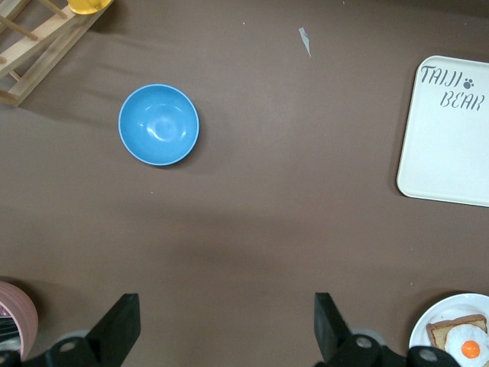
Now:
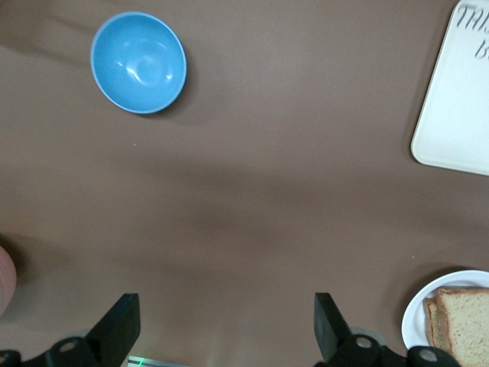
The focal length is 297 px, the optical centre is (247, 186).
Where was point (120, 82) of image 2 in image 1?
[141, 139]
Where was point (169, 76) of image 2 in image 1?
[183, 133]
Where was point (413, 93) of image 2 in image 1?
[393, 137]
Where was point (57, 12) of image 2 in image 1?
[89, 86]
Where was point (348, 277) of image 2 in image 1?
[353, 307]
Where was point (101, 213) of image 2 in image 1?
[120, 256]
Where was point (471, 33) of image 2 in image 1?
[434, 87]
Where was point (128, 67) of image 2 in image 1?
[148, 127]
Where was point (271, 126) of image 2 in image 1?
[273, 171]
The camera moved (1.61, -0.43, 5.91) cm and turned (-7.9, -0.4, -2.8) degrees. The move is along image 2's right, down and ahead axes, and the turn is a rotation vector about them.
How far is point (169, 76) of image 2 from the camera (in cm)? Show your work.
Same point in image 1: (183, 133)
Lens distortion: small
Without the rotation = (183, 133) rotated by (7.9, 0.4, 2.8) degrees = (187, 86)
Parallax in x = 187 - 169 = 18 px
Pixels from centre = 187 - 247 = -60 px
Depth = (focal length * move right - pixels from centre * move ahead) / parallax = (297 * 1.61 - (-60) * 5.91) / 18 = (478.17 - (-354.6)) / 18 = 832.77 / 18 = 46.3 cm
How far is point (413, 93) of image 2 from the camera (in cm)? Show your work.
Same point in image 1: (393, 137)
Lens distortion: small
Without the rotation = (393, 137) rotated by (7.9, 0.4, 2.8) degrees = (404, 101)
Parallax in x = 404 - 413 = -9 px, too small to triangulate
Depth by eye ~ 48.5 cm
